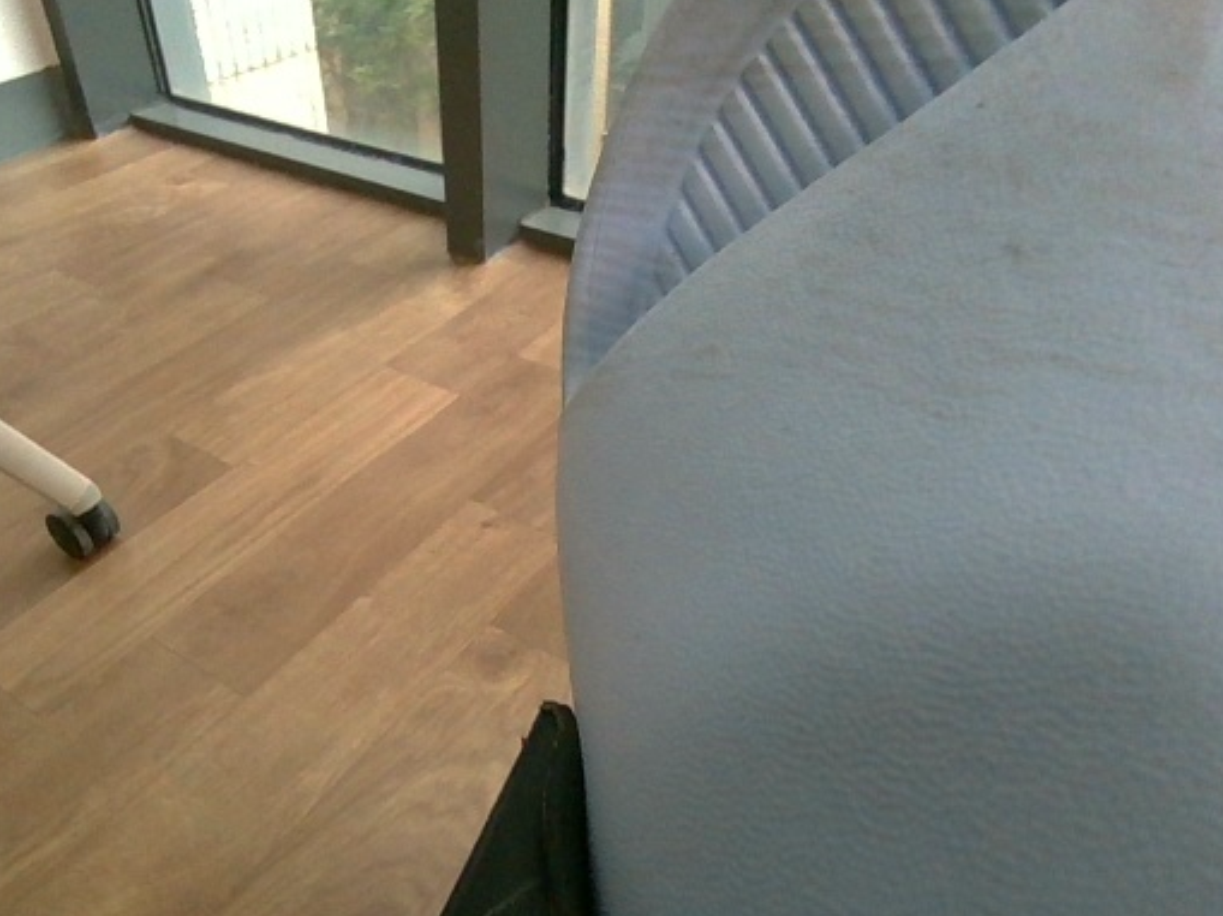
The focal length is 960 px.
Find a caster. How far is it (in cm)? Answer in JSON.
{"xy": [82, 534], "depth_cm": 85.7}
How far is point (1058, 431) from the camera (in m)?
0.06
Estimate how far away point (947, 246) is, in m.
0.07
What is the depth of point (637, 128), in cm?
9.3
